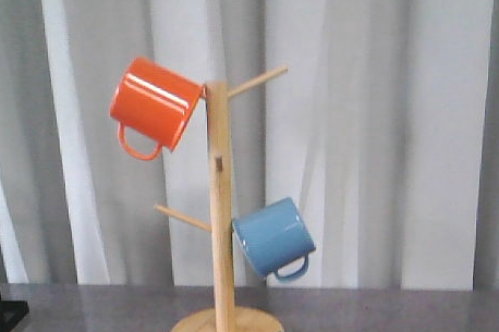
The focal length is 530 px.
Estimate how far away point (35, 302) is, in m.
0.697
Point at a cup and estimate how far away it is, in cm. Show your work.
Pixel: (274, 238)
Edge pixels: (247, 257), (307, 228)
Size in pixels = sqrt((307 - 247)**2 + (257 - 228)**2) = 67 px
Real size ~ 6.7 cm
Distance = focal length * real size / size in pixels = 530 * 6.7 / 67 = 53.0 cm
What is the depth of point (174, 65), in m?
0.652
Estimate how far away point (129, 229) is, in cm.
75.0
